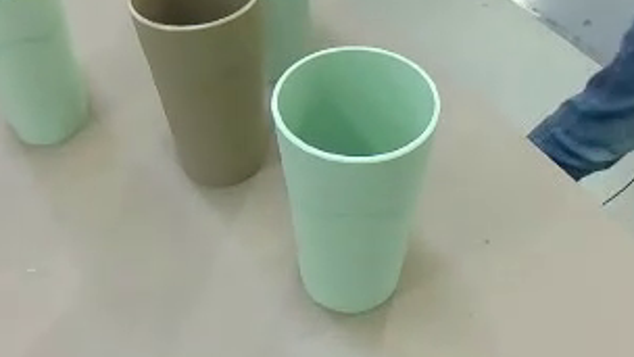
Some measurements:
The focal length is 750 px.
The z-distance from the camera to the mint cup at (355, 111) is 17 in.
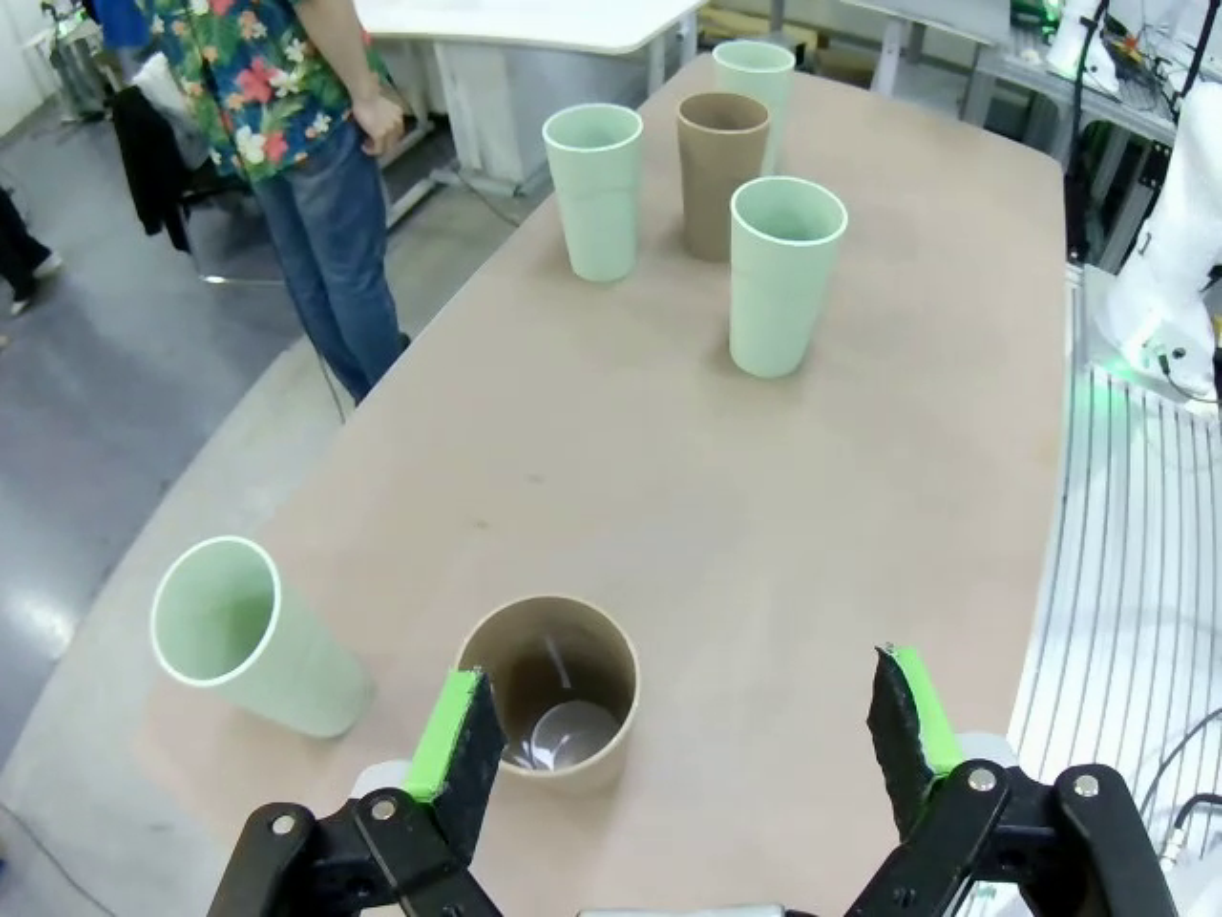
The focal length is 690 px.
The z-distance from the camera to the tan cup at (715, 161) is 23 in.
